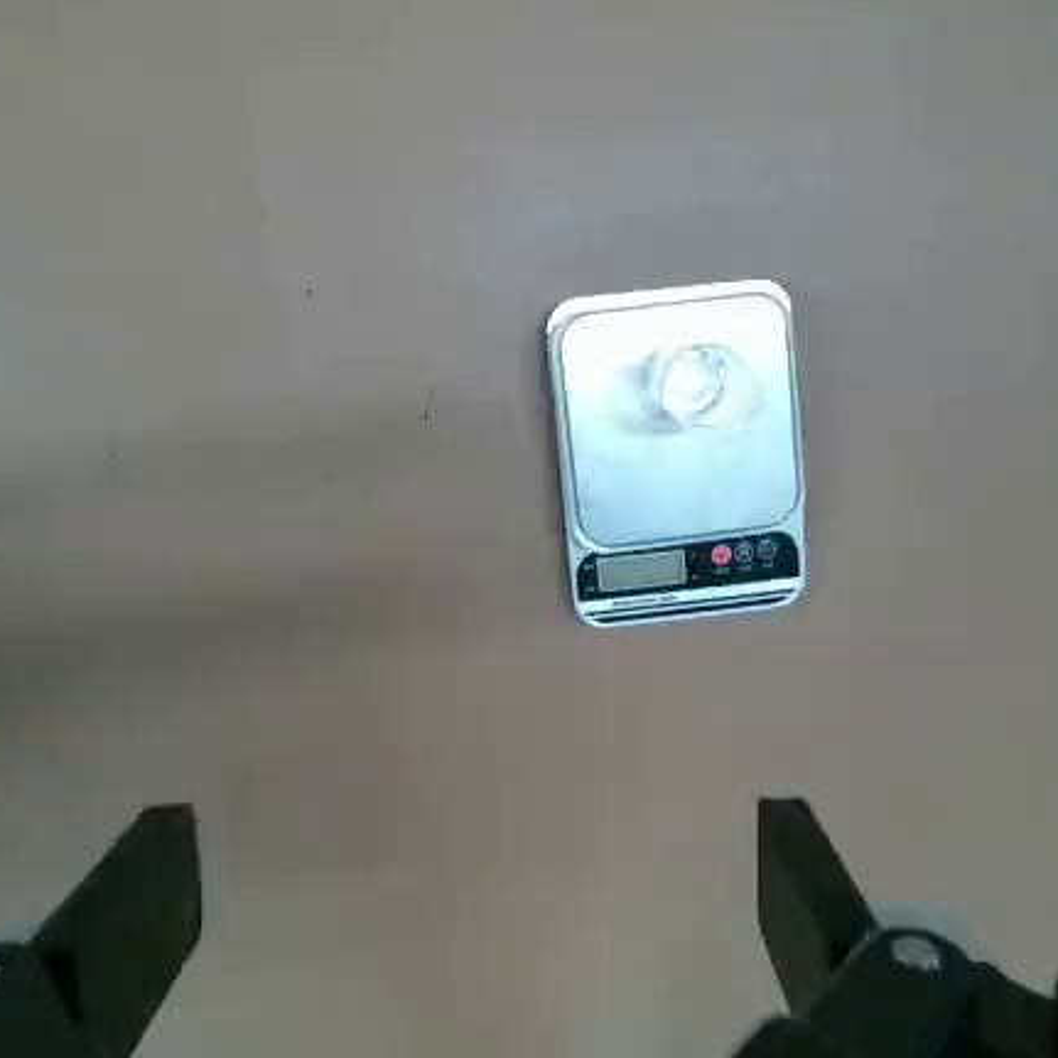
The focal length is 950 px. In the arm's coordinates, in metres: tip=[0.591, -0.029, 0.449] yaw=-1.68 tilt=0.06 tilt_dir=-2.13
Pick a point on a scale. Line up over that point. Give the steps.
Scale: at (673, 381)
Spot straight below the gripper: (487, 460)
Offset right in the picture ≈ 0.109 m
Offset up in the picture ≈ 0.050 m
Picture right, in the arm's axes = (cos(yaw), sin(yaw)) = (cos(-1.68), sin(-1.68)) = (-0.109, -0.994)
Picture up, in the arm's axes = (-sin(yaw), cos(yaw)) = (0.994, -0.109)
Move = offset right × picture right + offset up × picture up = 0.109 × (-0.109, -0.994) + 0.050 × (0.994, -0.109) = (0.038, -0.114) m
Target = tip + move = (0.591, -0.029) + (0.038, -0.114) = (0.629, -0.143) m
Distance to move = √(0.038² + (-0.114)²) = 0.120 m
Lined up before the move (within 0.02 m)? 0.120 ≥ 0.02, so no
